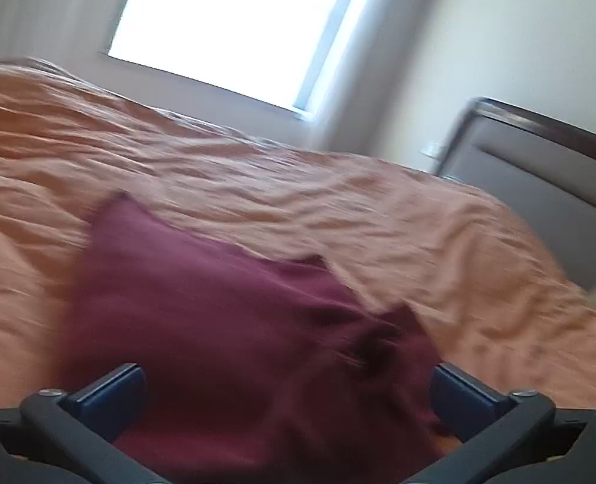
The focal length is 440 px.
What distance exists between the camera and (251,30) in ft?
9.43

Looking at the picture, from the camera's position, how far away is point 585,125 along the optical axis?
147.9 centimetres

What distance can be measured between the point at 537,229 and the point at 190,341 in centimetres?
154.1

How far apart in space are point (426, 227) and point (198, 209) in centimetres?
42.9

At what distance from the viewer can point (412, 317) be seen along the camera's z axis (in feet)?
1.29

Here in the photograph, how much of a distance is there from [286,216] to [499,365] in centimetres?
34.4

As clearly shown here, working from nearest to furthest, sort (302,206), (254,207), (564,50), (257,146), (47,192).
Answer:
(47,192) → (254,207) → (302,206) → (257,146) → (564,50)

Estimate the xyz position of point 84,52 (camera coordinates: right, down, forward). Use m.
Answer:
(-1.293, -1.173, 2.323)

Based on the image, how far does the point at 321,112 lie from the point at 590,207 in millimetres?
1897

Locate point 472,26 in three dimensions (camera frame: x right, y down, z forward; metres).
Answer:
(1.022, -1.270, 2.256)

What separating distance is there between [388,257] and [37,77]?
0.64 meters

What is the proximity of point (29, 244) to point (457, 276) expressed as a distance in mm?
539

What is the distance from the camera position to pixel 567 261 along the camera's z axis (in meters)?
1.29

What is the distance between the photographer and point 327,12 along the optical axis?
298.8 cm

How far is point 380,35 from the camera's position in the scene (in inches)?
106.61

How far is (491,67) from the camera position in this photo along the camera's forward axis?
206.8 cm

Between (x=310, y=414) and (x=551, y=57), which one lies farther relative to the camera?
(x=551, y=57)

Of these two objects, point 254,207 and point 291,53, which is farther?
point 291,53

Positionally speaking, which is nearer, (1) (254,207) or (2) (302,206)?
(1) (254,207)

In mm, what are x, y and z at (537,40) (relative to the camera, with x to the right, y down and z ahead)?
(1156, -982, 1774)

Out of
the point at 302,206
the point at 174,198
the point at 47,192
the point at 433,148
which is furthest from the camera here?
the point at 433,148

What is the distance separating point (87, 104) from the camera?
2.185 ft

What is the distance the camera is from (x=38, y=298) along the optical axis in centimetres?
26.0
